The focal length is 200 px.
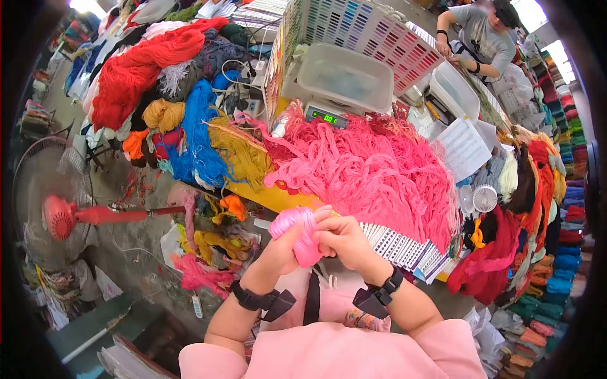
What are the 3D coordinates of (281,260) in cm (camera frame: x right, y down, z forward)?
(-3.2, 10.1, 26.5)

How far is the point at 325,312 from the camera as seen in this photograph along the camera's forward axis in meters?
0.335

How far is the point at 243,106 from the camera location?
1.771 feet

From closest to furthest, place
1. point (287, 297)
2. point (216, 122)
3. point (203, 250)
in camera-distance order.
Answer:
point (287, 297) < point (216, 122) < point (203, 250)

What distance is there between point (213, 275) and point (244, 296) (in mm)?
1006

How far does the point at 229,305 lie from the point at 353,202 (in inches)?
17.03

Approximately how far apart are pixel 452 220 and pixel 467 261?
0.891ft

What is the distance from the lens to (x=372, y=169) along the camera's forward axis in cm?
53.1

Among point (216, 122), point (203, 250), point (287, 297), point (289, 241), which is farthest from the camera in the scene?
point (203, 250)

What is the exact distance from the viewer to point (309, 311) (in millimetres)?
340

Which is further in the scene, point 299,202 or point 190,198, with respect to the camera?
point 190,198

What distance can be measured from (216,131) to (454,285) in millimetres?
1118

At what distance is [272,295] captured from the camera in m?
0.286

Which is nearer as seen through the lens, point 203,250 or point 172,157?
point 172,157

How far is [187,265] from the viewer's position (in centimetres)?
103.0

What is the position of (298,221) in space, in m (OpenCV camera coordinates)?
(-0.007, 0.045, 0.271)

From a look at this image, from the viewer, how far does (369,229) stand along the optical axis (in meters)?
0.611

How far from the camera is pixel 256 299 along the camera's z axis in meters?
0.273

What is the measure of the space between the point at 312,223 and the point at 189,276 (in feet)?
3.872

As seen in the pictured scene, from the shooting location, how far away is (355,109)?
55.7cm

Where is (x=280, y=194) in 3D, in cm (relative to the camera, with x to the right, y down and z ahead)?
(-7.1, 1.6, 59.8)

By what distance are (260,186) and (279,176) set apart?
0.215 ft
